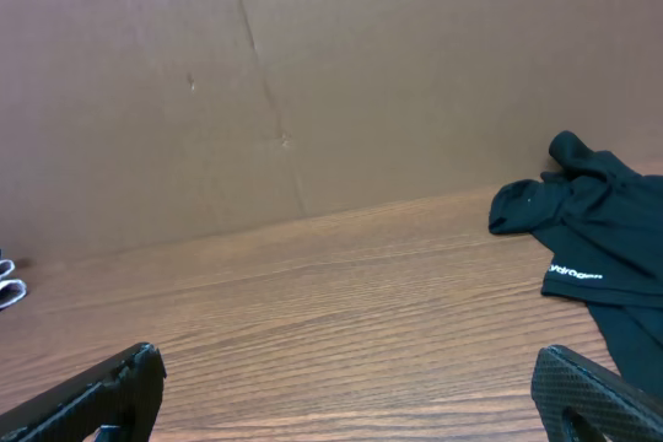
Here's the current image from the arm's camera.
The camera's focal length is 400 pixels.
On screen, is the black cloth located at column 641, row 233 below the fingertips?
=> No.
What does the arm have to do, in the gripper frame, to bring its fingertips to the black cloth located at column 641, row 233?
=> Right: 11.1 in, down: 3.9 in, forward: 10.6 in.
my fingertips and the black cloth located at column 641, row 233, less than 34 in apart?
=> Yes.
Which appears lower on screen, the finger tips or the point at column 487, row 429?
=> The point at column 487, row 429.
